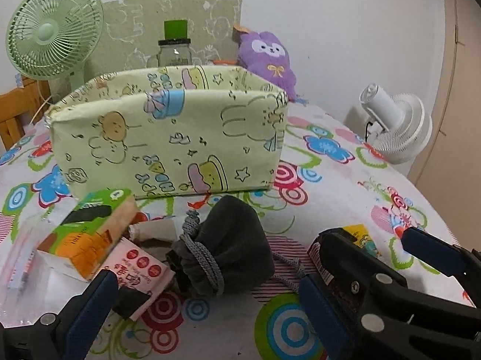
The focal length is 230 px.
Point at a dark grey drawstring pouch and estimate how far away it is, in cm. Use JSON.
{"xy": [223, 254], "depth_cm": 12.1}
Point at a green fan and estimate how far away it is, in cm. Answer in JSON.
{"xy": [53, 49], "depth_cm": 26.5}
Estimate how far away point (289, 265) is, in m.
0.153
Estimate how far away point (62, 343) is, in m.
0.056
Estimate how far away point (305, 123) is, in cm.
36.4
